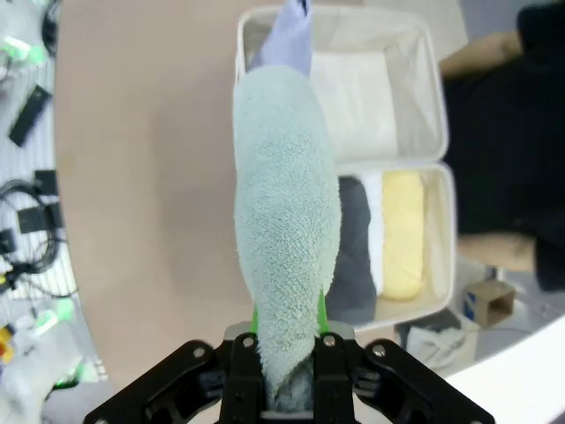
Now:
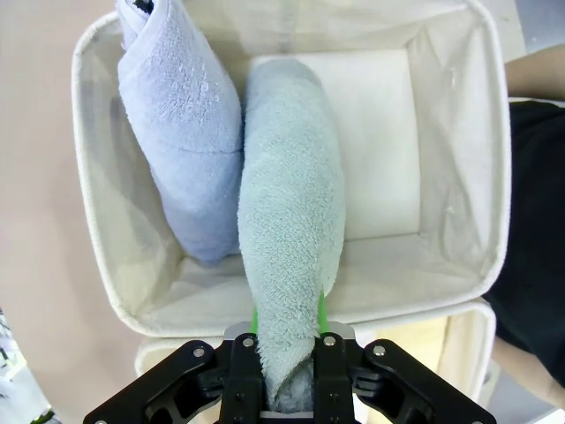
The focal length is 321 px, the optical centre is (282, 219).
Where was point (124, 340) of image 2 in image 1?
[198, 242]
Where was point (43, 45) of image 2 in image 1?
[150, 27]
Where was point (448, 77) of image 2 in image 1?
[407, 62]
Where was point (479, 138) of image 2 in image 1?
[425, 87]
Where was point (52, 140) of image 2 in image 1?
[158, 91]
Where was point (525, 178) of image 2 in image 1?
[457, 119]
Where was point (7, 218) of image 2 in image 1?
[99, 150]
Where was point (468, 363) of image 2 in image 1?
[442, 216]
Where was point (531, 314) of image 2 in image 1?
[475, 195]
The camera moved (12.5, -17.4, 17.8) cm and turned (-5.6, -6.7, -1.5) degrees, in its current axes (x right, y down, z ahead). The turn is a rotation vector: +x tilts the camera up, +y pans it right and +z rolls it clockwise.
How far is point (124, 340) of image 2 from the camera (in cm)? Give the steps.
In image 1: (198, 242)
Lens distortion: too large to triangulate
Depth ≈ 36.3 cm
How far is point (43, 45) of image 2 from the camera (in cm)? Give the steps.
In image 1: (150, 27)
Lens distortion: too large to triangulate
Depth ≈ 27.2 cm
